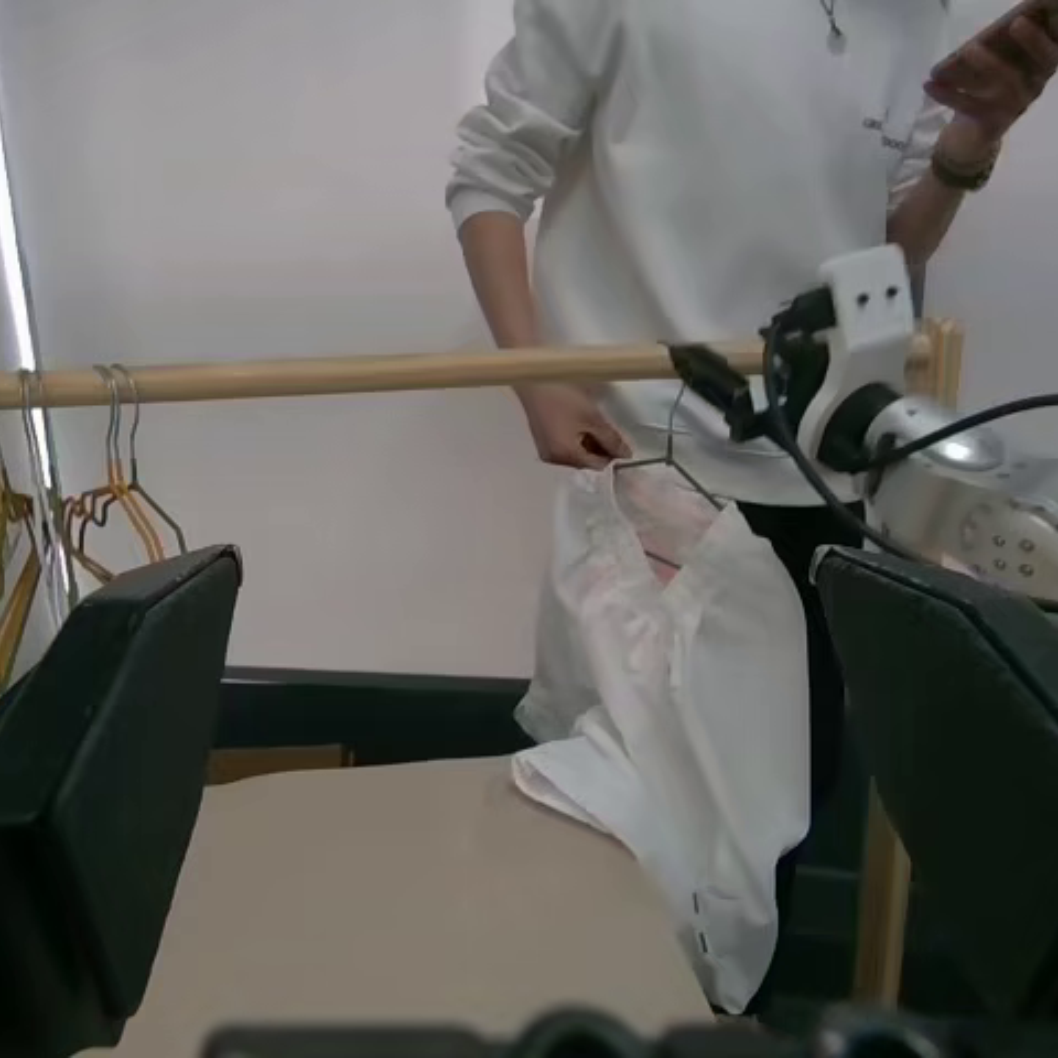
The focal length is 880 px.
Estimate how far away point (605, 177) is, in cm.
86.4
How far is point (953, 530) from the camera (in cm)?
39.3
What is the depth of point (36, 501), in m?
0.65
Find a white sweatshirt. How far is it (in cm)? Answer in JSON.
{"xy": [706, 148], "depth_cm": 83.7}
